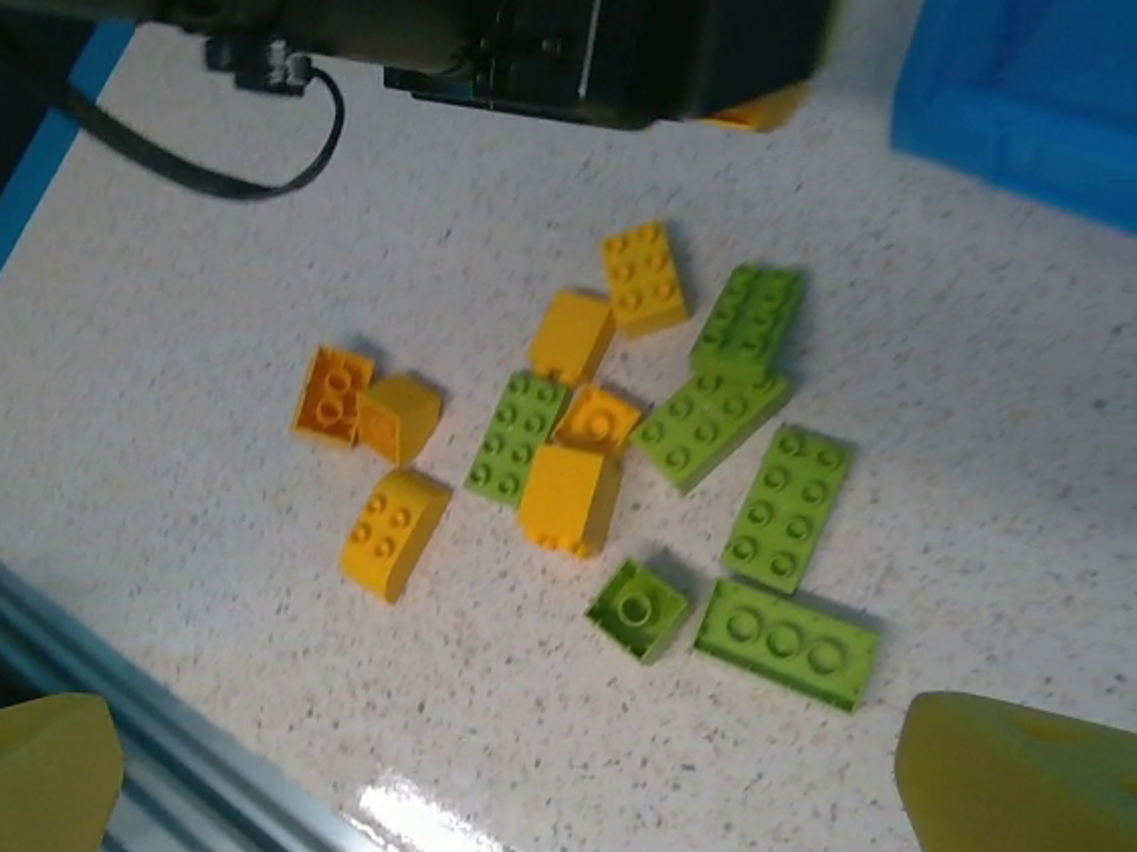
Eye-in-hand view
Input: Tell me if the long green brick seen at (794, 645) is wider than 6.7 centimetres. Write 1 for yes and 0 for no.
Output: 0
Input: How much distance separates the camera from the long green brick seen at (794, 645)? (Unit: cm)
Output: 30.3 centimetres
